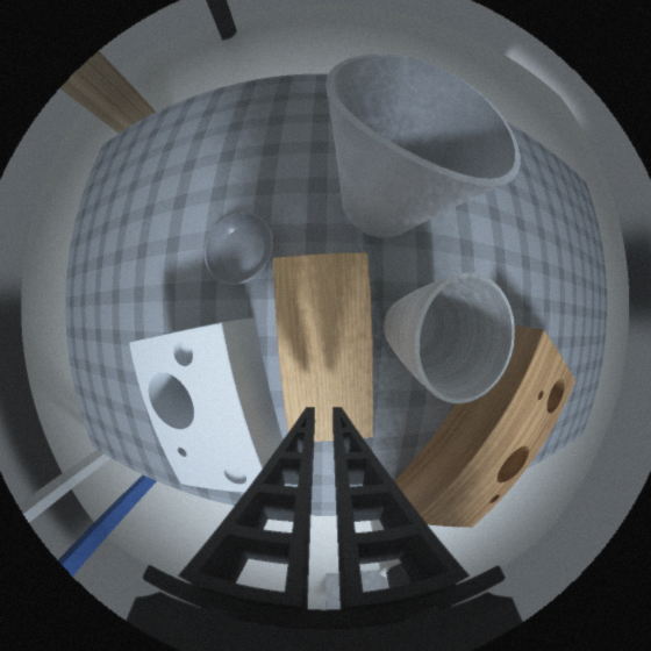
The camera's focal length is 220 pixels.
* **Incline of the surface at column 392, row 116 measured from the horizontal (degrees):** 83°
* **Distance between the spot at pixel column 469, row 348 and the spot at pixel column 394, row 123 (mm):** 148 mm
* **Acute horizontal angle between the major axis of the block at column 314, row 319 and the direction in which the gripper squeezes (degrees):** 87°
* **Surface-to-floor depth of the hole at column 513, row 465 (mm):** 18 mm
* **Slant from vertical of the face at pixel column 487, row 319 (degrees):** 4°
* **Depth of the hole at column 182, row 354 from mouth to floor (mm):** 8 mm
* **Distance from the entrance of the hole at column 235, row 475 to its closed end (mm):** 4 mm
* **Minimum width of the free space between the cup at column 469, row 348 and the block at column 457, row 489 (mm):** 51 mm
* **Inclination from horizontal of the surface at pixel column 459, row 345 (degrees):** 84°
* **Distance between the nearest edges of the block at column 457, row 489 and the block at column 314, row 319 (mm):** 69 mm
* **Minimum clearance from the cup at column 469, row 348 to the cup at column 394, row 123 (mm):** 30 mm
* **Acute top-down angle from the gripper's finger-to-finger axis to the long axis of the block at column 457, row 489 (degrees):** 59°
